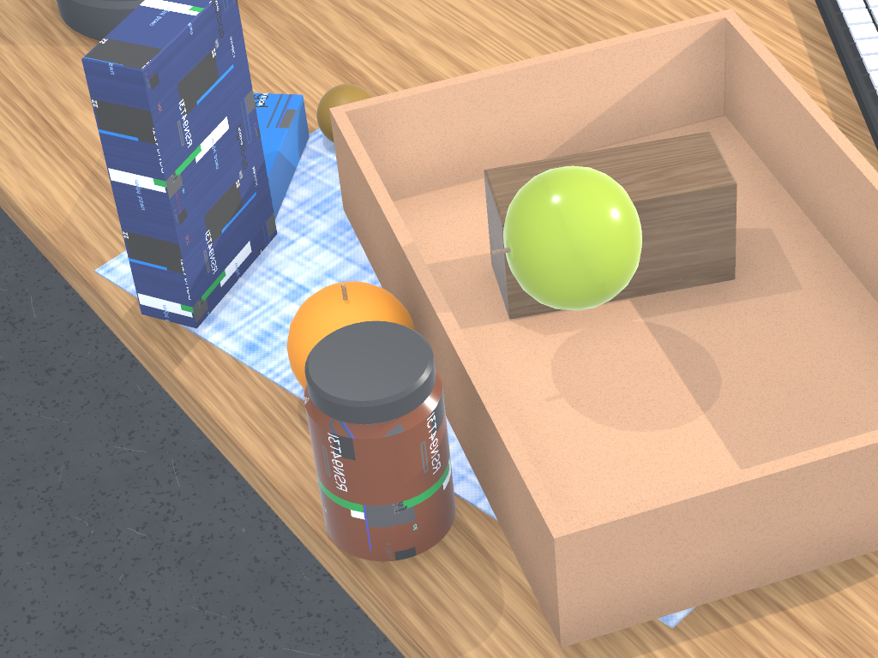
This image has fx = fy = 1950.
> Please tell me the depth of the jar near <380, 440> as seen from the camera.
Looking through the camera, the jar near <380, 440> is about 915 millimeters away.
> If you stretched a string from the jar near <380, 440> straight to the box near <182, 152>, how long would it be?
The estimated distance from the box near <182, 152> to the jar near <380, 440> is 241 millimeters.
> camera to the box near <182, 152> distance pls
From where the picture was taken, the box near <182, 152> is about 1068 millimeters away.
> distance from camera to the spot at pixel <92, 155>?
The distance from the camera to the spot at pixel <92, 155> is 1276 millimeters.
